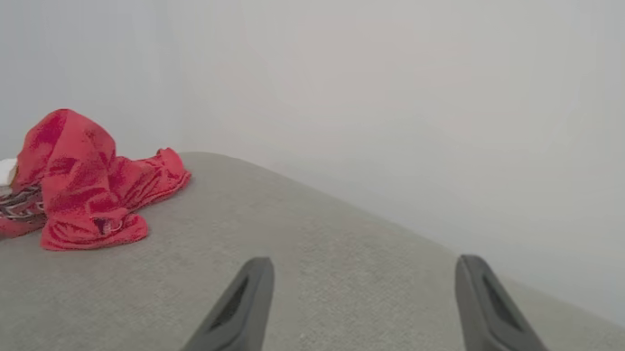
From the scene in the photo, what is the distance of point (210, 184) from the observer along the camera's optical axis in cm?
54.4

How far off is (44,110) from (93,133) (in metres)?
0.545

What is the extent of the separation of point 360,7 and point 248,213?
0.283m

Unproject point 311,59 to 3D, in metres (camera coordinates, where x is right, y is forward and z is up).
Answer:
(-0.001, 0.628, 0.160)

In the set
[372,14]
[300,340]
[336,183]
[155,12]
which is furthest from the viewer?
[155,12]

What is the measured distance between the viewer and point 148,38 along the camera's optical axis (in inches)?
35.15

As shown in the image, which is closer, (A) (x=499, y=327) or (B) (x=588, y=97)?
(A) (x=499, y=327)

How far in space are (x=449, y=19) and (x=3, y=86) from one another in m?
0.765

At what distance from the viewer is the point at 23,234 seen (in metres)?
0.454

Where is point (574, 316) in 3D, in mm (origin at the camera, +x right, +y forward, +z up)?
(219, 352, -118)

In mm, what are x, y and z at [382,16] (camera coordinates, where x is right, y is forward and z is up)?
(84, 535, 188)

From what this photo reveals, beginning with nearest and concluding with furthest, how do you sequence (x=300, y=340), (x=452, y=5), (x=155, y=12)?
(x=300, y=340) < (x=452, y=5) < (x=155, y=12)

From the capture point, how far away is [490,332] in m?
0.078

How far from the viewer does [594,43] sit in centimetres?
40.0

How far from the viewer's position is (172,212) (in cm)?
48.5

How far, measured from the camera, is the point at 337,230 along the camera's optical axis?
44.6 centimetres

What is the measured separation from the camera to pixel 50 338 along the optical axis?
13.02 inches

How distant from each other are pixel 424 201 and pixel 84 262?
38.6 centimetres

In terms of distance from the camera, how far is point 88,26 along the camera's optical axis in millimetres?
892

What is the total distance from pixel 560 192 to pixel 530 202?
0.034 metres

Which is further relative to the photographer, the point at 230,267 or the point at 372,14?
the point at 372,14

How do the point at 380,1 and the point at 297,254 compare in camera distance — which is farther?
the point at 380,1

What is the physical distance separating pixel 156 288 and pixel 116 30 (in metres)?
0.719
